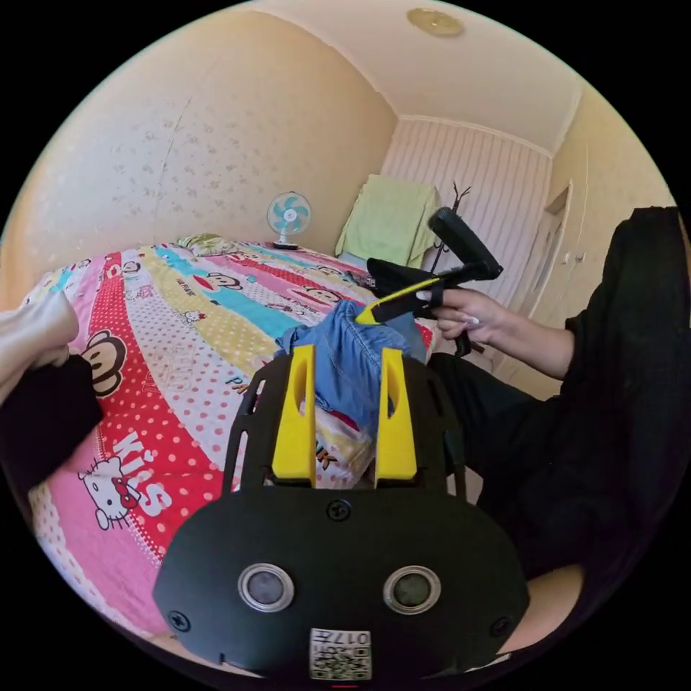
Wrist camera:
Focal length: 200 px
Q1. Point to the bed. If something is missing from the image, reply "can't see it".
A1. (180,345)

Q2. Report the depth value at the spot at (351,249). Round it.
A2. Around 217 cm.

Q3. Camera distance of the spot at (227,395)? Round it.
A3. Around 23 cm.

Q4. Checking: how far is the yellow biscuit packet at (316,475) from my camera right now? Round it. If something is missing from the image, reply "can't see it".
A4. can't see it

